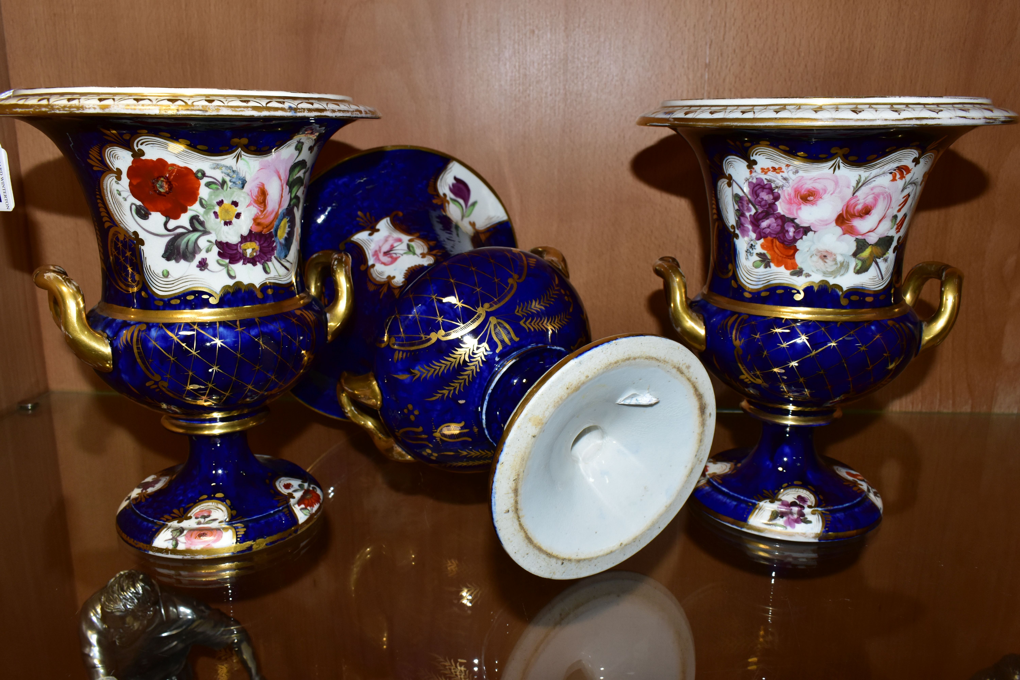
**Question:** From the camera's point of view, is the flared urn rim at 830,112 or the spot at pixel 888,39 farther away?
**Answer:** The spot at pixel 888,39.

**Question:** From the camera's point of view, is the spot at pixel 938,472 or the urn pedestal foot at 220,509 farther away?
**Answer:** The spot at pixel 938,472.

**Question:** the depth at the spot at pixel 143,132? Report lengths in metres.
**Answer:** Roughly 0.566 metres.

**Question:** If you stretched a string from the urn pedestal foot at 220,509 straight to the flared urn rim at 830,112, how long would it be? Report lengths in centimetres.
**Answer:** Roughly 38.0 centimetres.

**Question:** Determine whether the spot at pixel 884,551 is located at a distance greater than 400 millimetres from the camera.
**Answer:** Yes.

